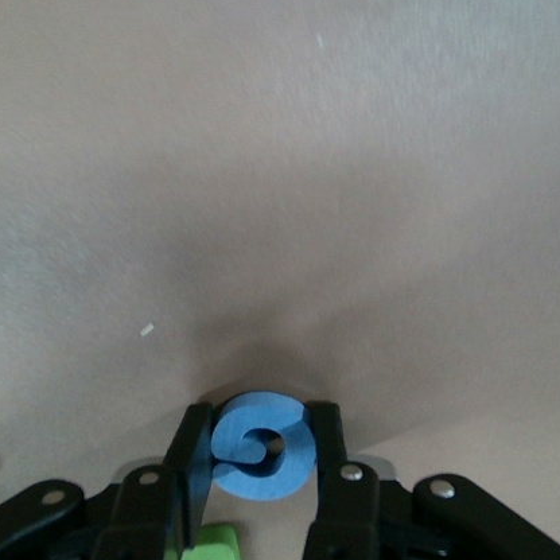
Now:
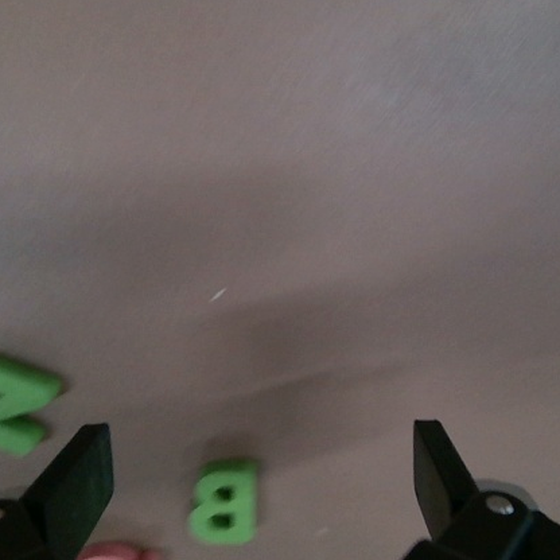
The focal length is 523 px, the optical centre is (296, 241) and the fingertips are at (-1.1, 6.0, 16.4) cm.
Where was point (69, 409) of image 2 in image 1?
[0, 492]
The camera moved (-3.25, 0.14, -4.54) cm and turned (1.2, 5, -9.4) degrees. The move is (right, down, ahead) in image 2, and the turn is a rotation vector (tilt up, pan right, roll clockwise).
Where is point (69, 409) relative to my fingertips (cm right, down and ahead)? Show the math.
Match in image 1: (0, 492)
Lens distortion: small
Without the rotation = (0, 492) rotated by (-1.2, -5, 9.4) degrees = (-108, 462)
Parallax in x = -108 - 69 = -177 px
Pixels from centre = -108 - 296 = -404 px
Depth = (focal length * move right - pixels from centre * move ahead) / parallax = (523 * (-3.25) - (-404) * (-4.54)) / (-177) = (-1699.75 - 1834.16) / (-177) = -3533.91 / (-177) = 20.0 cm
Right of the camera = (x - centre x) * depth / focal length = (69 - 296) * 20.0 / 523 = -8.7 cm
Down from the camera = (y - centre y) * depth / focal length = (409 - 241) * 20.0 / 523 = 6.4 cm
From the fingertips = (right, down, depth) - fingertips = (-8.7, 6.4, 20.0) - (-1.1, 6.0, 16.4) = (-7.6, 0.4, 3.6) cm
Would the fingertips close on that exact spot? no
